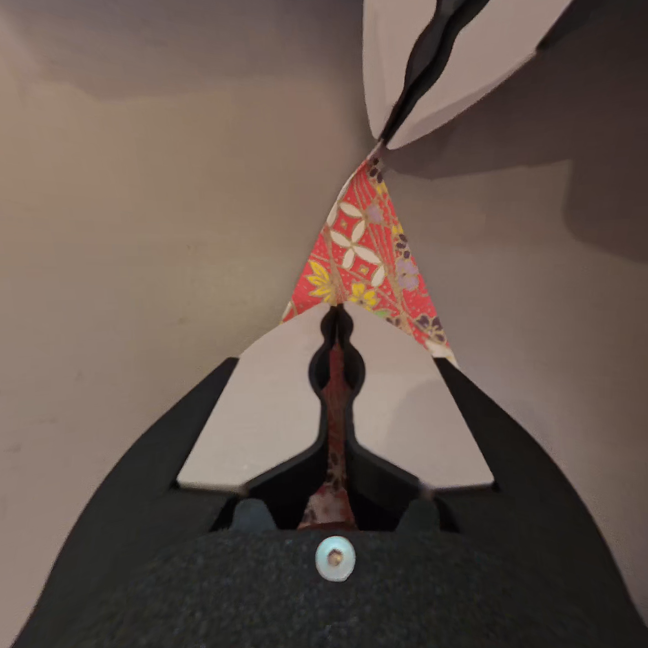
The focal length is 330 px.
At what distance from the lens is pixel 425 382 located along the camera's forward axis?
0.278 feet

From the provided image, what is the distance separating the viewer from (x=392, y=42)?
0.11 metres

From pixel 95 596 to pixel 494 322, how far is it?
149 millimetres

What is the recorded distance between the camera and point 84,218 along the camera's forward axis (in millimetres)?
160

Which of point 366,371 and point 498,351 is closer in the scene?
point 366,371

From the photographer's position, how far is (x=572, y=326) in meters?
0.14

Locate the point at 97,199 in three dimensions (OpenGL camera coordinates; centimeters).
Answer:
(-10.4, 5.7, -16.0)

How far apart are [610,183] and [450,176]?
0.07 metres

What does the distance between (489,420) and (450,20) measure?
128mm

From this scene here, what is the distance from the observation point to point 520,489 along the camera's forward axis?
0.195 ft

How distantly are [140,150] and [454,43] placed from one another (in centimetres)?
14.0

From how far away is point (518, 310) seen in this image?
14.1 centimetres

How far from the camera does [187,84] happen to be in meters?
0.16

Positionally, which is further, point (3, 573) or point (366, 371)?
point (3, 573)

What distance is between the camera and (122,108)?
0.539 ft

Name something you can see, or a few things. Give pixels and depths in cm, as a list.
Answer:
- table (98,235): 15.8 cm
- paper (366,261): 14.8 cm

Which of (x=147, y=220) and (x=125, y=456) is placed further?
(x=147, y=220)

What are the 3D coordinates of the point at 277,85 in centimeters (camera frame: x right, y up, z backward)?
(-2.1, 11.3, -16.0)
